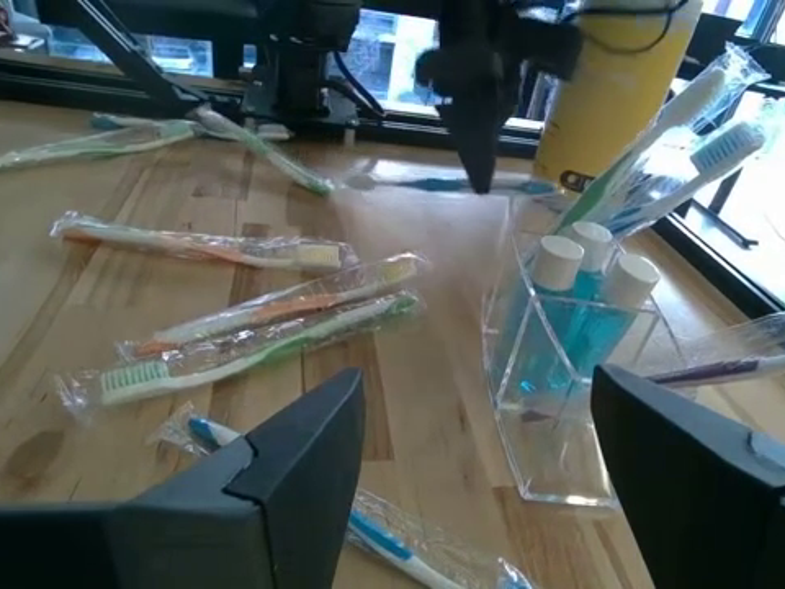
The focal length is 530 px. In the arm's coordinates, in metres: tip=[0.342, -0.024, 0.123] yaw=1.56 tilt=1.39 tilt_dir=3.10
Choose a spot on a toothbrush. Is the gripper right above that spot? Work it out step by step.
Toothbrush: pixel (141, 382)
Spot straight below the gripper: below the image
Error right in the image ≈ -0.135 m
Error up in the image ≈ 0.109 m
Image right, in the arm's axes = (cos(yaw), sin(yaw)) = (cos(1.56), sin(1.56)) = (0.011, 1.000)
Image up, in the arm's axes = (-sin(yaw), cos(yaw)) = (-1.000, 0.011)
Move = error right · image right + error up · image up = -0.135 · (0.011, 1.000) + 0.109 · (-1.000, 0.011) = (-0.110, -0.134) m
Goal = tip + move = (0.342, -0.024) + (-0.110, -0.134) = (0.232, -0.158) m
Distance to move = √((-0.110)² + (-0.134)²) = 0.173 m
Lined up (within 0.02 m)? 0.173 ≥ 0.02, so no
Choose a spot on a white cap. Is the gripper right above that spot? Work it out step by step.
White cap: pixel (560, 256)
Spot straight below the gripper: below the image
Error right in the image ≈ 0.046 m
Error up in the image ≈ 0.119 m
Image right, in the arm's axes = (cos(yaw), sin(yaw)) = (cos(1.56), sin(1.56)) = (0.011, 1.000)
Image up, in the arm's axes = (-sin(yaw), cos(yaw)) = (-1.000, 0.011)
Move = error right · image right + error up · image up = 0.046 · (0.011, 1.000) + 0.119 · (-1.000, 0.011) = (-0.118, 0.047) m
Goal = tip + move = (0.342, -0.024) + (-0.118, 0.047) = (0.224, 0.023) m
Distance to move = √((-0.118)² + 0.047²) = 0.127 m
Lined up (within 0.02 m)? 0.127 ≥ 0.02, so no
